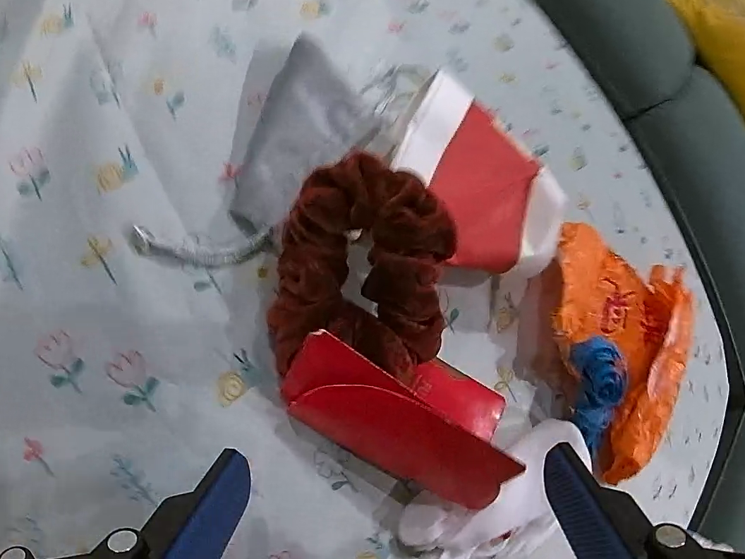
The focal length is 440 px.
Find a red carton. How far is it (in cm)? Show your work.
Location: (429, 433)
Edge pixels: (298, 353), (518, 473)
Apparent size = sqrt((518 - 298)^2 + (473 - 353)^2) = 251 px
True size: about 8.9 cm
Distance = focal length * true size / apparent size = 440 * 8.9 / 251 = 15.6 cm
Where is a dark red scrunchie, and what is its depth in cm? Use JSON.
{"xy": [358, 191], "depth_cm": 14.2}
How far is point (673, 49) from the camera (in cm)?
55.1
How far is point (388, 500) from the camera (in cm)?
18.4
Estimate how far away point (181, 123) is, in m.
0.154
